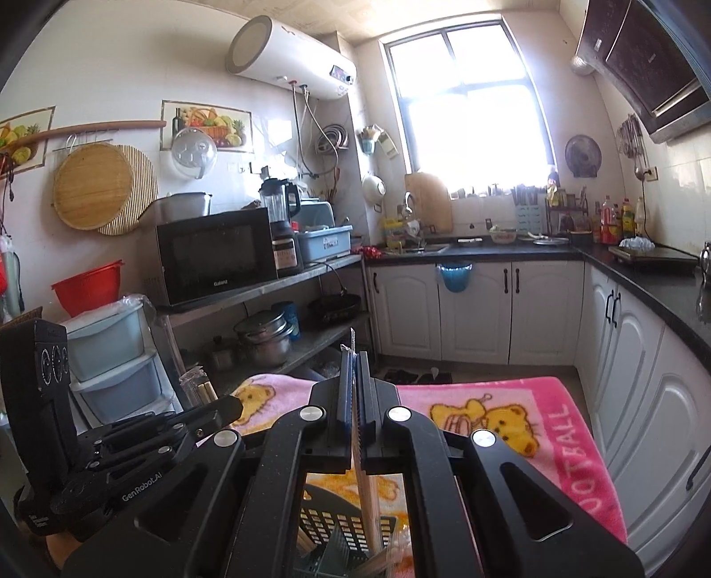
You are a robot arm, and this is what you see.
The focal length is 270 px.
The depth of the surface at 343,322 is 1.52 m.
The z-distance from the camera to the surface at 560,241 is 1.20 m.
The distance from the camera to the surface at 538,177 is 1.46 m.
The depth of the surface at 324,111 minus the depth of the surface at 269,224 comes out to 0.84 m.
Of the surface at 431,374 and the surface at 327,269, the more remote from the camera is the surface at 431,374.
